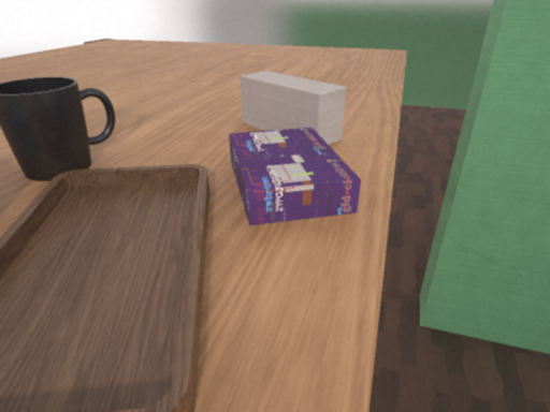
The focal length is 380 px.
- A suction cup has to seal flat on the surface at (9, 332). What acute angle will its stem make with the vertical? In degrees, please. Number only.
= 0
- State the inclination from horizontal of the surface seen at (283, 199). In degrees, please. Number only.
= 90
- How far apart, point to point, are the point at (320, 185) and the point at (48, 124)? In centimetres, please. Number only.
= 28.2
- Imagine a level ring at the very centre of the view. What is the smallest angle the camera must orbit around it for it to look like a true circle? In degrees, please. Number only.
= 60
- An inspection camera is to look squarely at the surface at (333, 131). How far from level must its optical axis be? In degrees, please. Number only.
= 0
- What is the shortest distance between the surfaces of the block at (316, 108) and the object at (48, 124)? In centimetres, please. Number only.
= 18.4
